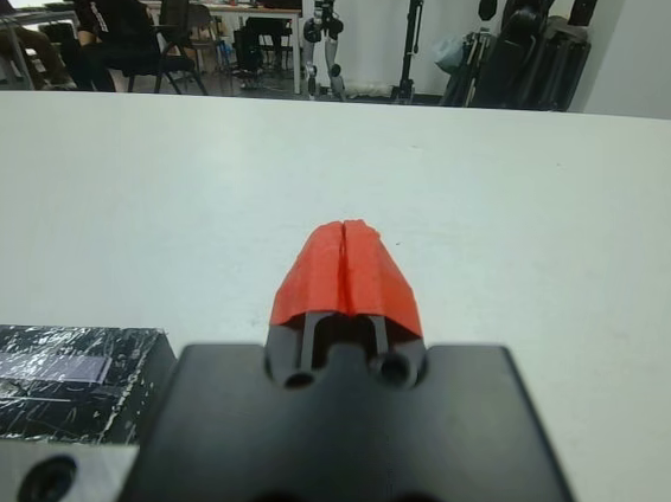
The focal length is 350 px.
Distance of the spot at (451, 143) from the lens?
47.9 cm.
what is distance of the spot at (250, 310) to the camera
20.7 cm.
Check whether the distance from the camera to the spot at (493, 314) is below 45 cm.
Yes.
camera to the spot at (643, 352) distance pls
18.6 cm.
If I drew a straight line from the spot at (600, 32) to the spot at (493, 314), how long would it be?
261.4 cm.
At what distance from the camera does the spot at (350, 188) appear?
35.2 cm.
